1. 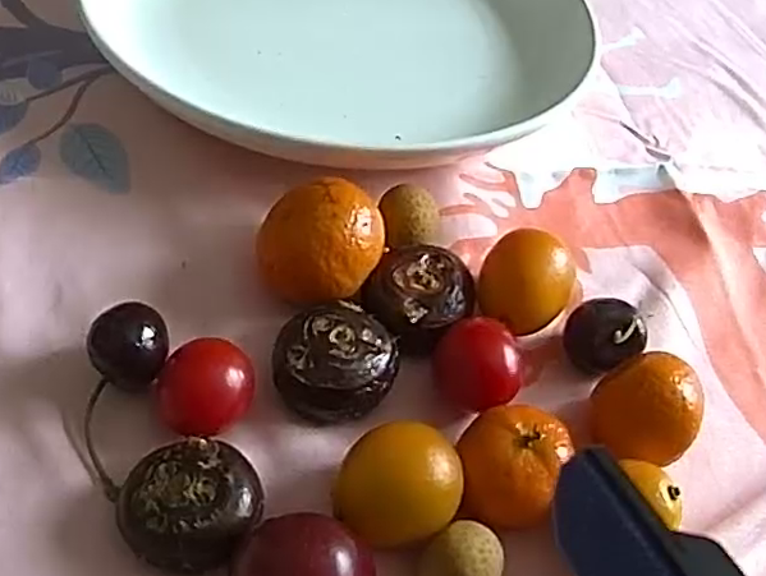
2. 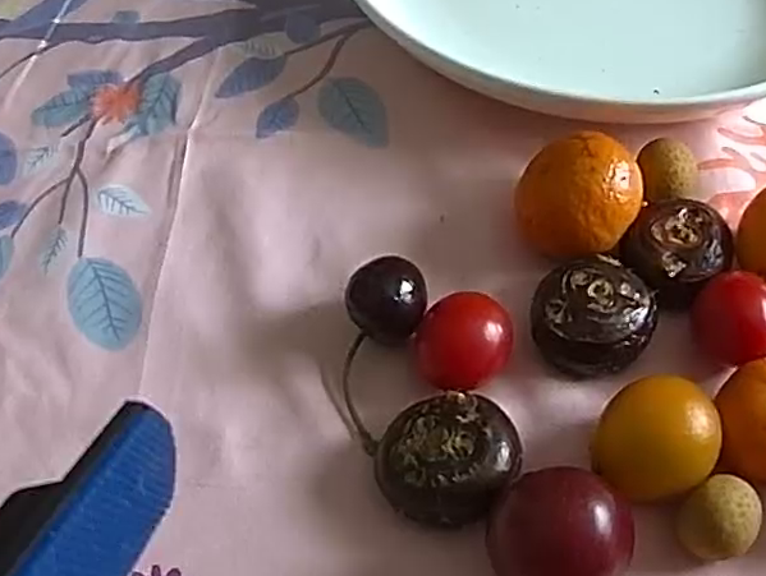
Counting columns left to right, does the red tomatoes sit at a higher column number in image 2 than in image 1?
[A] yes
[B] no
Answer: A
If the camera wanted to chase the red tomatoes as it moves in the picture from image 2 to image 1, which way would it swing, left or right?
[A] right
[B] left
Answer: B
